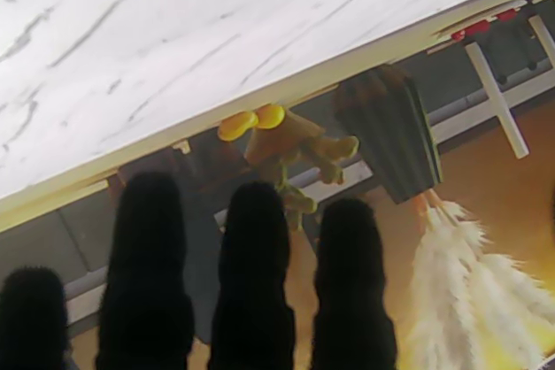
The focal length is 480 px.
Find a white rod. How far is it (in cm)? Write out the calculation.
Position in the image: (480, 62)
Edges: (471, 43), (524, 156)
Apparent size = √((524 − 471)² + (156 − 43)²) = 125 px
Actual size ≈ 18.6 cm
Distance from the camera = focal length × actual size ÷ apparent size = 480 × 18.6 ÷ 125 = 71.4 cm
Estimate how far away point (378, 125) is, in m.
0.686
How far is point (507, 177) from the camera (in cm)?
71.3
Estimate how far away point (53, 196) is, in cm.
58.3
